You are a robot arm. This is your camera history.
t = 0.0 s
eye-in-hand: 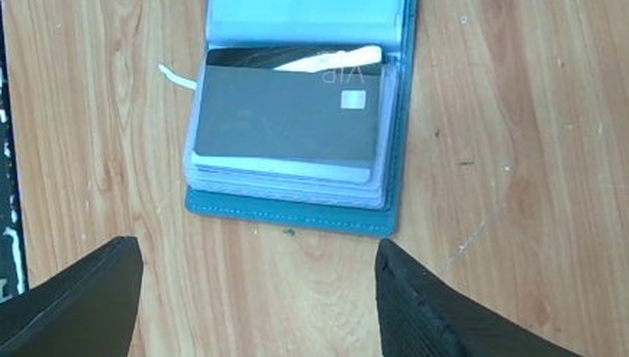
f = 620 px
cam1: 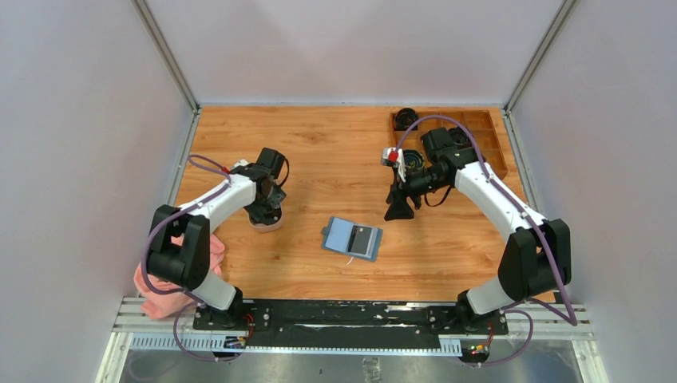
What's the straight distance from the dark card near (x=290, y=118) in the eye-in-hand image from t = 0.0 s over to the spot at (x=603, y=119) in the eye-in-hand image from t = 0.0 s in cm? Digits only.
13.4
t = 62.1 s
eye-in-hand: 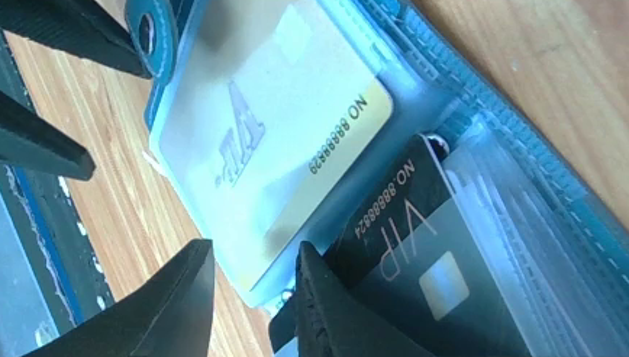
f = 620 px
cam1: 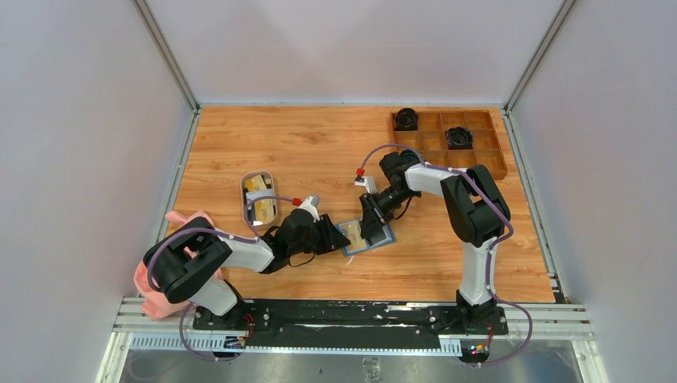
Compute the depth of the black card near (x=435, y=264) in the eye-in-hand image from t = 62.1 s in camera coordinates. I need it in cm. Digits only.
11.0
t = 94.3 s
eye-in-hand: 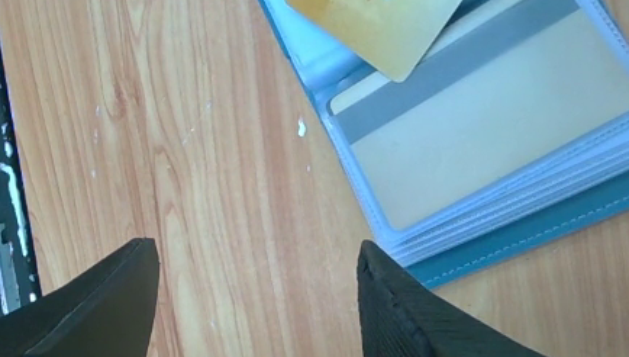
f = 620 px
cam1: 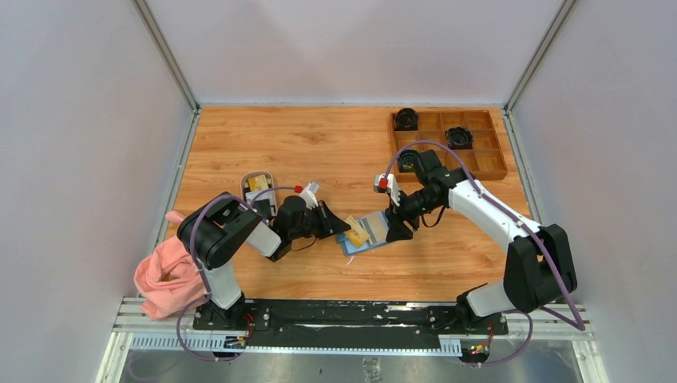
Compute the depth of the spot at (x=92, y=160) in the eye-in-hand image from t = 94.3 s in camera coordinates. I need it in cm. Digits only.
27.0
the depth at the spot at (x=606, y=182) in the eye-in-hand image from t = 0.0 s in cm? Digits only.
26.7
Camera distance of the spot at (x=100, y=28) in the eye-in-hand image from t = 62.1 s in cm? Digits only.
15.5
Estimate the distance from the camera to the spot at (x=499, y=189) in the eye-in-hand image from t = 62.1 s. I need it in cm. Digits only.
10.2
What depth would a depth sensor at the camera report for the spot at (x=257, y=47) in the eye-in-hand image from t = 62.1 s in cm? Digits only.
13.6
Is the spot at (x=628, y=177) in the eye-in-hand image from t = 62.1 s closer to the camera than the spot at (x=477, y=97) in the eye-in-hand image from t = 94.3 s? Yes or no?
Yes
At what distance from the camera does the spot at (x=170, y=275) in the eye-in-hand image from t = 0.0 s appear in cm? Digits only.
31.6
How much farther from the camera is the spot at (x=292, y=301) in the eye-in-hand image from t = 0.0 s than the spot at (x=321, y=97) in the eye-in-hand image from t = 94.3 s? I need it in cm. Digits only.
7.0
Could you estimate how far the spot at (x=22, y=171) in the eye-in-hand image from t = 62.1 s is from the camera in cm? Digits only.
35.0
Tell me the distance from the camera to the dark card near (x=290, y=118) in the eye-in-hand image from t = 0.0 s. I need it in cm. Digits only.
28.6
